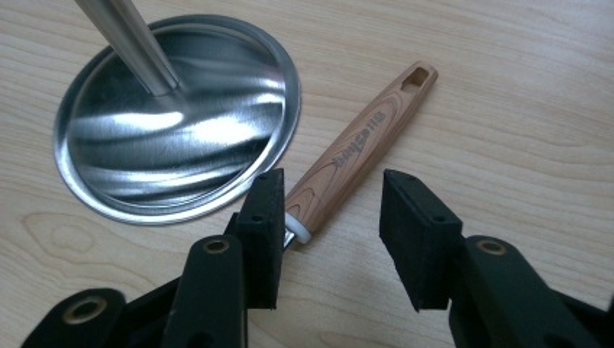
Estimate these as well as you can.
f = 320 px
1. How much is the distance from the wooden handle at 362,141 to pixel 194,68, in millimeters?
112 mm
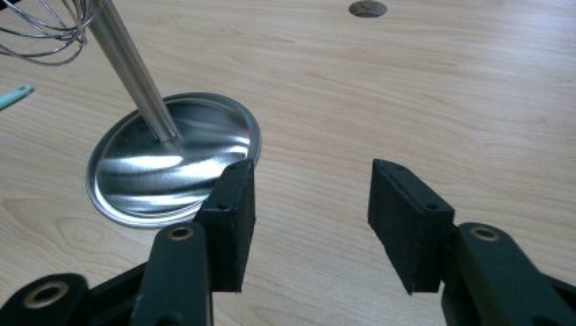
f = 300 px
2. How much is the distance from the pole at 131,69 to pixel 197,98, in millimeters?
100 mm
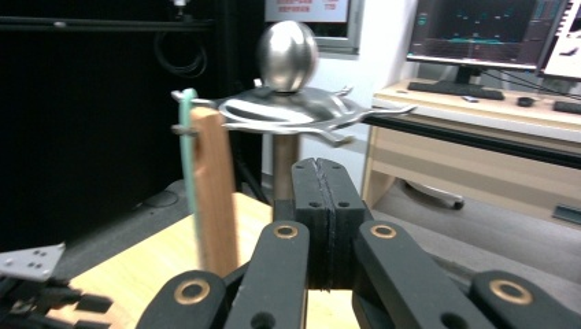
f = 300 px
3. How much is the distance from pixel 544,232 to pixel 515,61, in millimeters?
965 mm
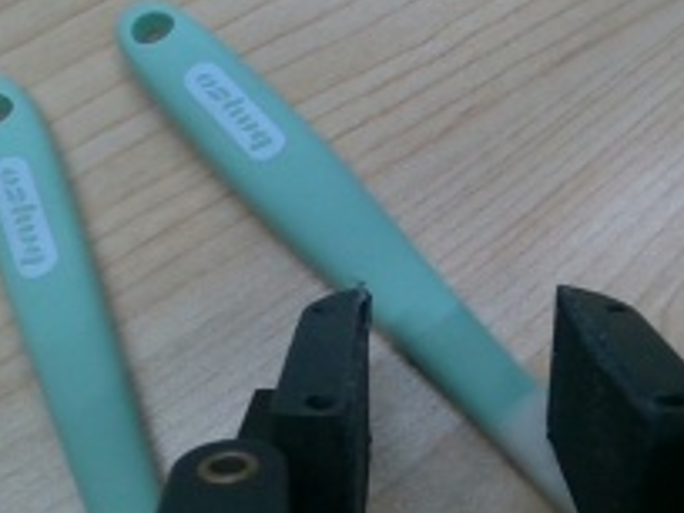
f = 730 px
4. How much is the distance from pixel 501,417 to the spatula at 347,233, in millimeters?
39 mm
